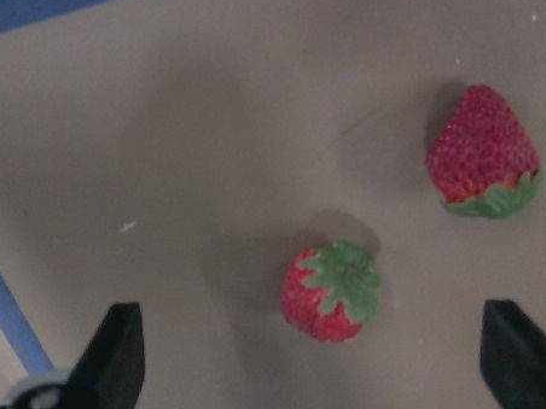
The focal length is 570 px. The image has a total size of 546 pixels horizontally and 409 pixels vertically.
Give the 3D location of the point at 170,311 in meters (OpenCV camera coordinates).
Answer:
(-0.036, 0.037, 0.200)

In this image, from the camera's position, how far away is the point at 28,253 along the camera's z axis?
183 millimetres

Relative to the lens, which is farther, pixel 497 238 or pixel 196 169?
pixel 497 238

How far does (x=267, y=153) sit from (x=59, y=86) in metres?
0.06

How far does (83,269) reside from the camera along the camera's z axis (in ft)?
0.62

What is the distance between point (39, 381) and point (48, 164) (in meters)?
0.08

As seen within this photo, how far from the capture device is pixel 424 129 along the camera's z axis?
6.99 inches

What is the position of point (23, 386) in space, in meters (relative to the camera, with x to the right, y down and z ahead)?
(-0.085, 0.062, 0.196)

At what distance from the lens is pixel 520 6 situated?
0.534 feet

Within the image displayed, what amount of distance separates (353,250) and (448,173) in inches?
1.62

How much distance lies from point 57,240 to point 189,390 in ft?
0.26

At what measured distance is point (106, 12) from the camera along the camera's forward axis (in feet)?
0.50

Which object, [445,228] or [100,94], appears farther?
[445,228]

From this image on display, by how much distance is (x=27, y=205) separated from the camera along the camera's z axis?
0.576 ft

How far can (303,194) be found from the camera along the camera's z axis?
18.4 cm

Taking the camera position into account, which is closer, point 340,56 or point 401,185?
point 340,56

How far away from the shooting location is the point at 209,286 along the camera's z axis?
19.6cm

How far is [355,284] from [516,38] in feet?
0.29

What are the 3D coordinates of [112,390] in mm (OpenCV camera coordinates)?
(-33, 38, 118)

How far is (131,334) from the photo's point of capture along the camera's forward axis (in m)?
0.13

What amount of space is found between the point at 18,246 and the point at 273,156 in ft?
0.28
